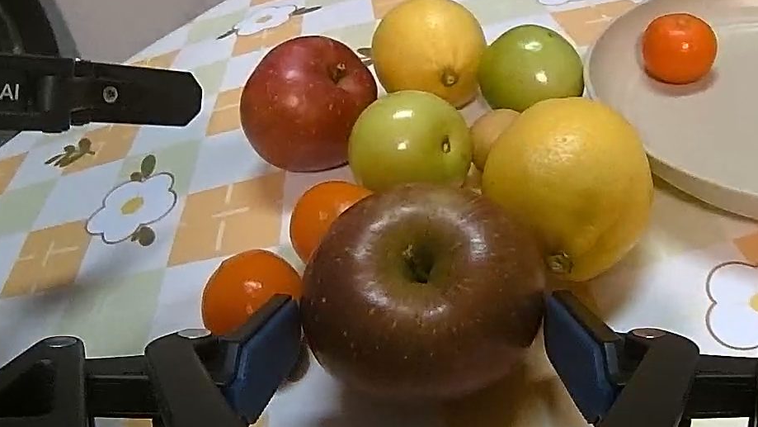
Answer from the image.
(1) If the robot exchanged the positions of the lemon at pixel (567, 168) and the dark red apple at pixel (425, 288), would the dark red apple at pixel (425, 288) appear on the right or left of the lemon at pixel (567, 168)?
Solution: Right.
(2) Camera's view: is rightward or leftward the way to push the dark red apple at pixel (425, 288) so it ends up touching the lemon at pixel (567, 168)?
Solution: Rightward.
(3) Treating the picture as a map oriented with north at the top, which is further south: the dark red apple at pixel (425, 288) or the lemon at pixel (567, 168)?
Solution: The dark red apple.
